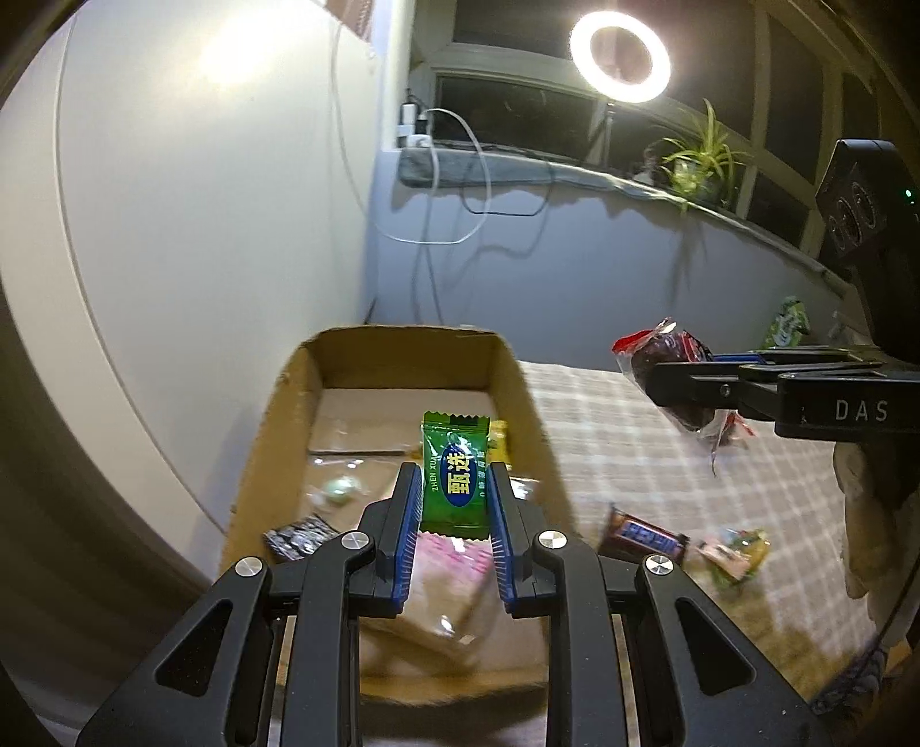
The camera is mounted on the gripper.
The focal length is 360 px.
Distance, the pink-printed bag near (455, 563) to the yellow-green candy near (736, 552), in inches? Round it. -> 9 in
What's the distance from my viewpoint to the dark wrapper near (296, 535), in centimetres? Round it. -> 17 cm
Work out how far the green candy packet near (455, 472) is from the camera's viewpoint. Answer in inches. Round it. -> 5 in
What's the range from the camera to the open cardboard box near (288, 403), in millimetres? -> 234 mm
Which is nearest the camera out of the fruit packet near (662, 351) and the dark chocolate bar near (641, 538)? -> the fruit packet
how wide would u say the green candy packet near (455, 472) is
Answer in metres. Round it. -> 0.02 m
